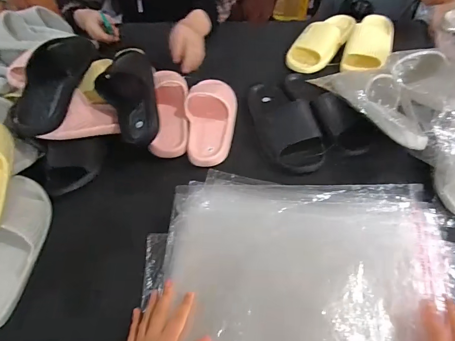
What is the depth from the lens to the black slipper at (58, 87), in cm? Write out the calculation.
Edge pixels: (78, 36), (21, 139)
Physical size across the view ≈ 23.1 cm
Size in pixels = √((78 − 21)² + (139 − 36)²) = 118 px
Focal length ≈ 320 px
Depth = focal length × physical size / size in pixels = 320 × 23.1 / 118 = 62.6 cm
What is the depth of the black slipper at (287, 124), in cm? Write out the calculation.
Edge pixels: (275, 86), (301, 175)
Physical size across the view ≈ 19.1 cm
Size in pixels = √((301 − 275)² + (175 − 86)²) = 93 px
Depth = focal length × physical size / size in pixels = 320 × 19.1 / 93 = 65.7 cm
